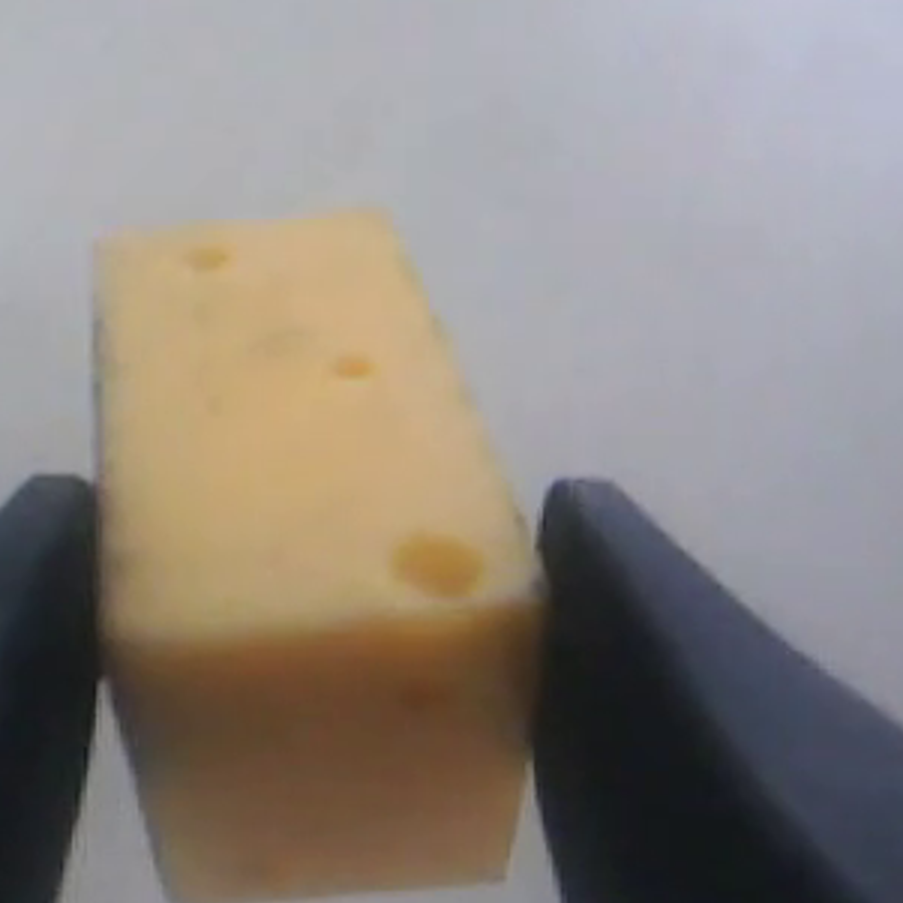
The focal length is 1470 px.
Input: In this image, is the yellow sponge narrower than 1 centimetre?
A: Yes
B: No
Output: B
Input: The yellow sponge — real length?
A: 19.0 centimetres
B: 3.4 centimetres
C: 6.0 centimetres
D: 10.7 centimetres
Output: C
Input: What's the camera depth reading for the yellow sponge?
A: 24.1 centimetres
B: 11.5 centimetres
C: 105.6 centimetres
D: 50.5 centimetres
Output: B
